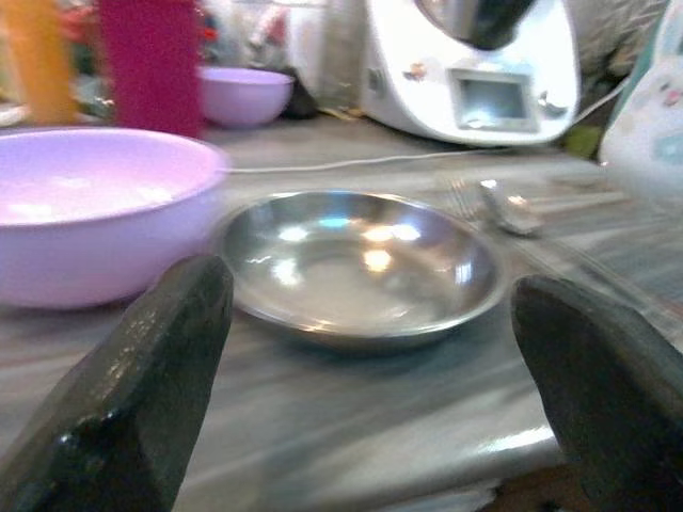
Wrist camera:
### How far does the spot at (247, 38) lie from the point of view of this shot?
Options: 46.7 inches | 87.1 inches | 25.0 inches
25.0 inches

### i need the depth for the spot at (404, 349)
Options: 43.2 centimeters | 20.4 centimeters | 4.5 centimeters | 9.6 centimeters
20.4 centimeters

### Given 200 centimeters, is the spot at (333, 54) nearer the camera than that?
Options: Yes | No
Yes

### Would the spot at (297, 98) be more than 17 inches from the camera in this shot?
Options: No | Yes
Yes

